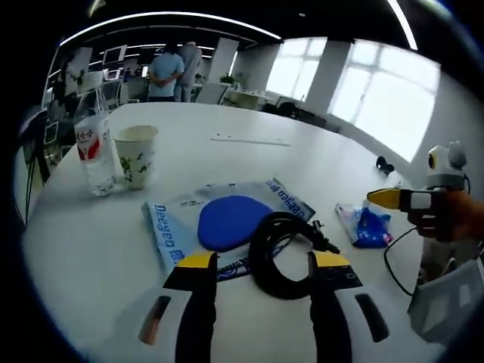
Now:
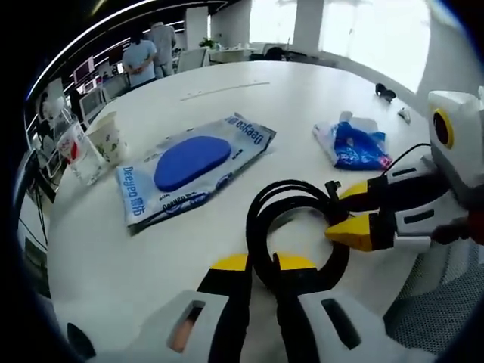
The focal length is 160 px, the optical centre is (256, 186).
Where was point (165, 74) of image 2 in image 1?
[182, 97]
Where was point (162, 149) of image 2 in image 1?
[202, 197]
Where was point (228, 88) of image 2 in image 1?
[256, 141]
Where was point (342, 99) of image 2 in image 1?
[353, 174]
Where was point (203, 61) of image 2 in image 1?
[221, 97]
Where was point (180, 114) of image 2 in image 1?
[212, 157]
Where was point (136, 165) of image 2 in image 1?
[170, 207]
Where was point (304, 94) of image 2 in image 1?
[323, 166]
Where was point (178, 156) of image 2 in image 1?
[224, 213]
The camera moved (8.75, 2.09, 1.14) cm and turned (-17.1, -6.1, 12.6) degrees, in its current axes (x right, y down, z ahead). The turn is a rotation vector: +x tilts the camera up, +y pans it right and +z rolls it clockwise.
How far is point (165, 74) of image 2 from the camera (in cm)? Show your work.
Same point in image 1: (182, 97)
Lens distortion: too large to triangulate
Estimated depth ~ 169.8 cm
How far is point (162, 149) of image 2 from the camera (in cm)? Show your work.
Same point in image 1: (202, 197)
Lens distortion: too large to triangulate
Estimated depth ~ 20.5 cm
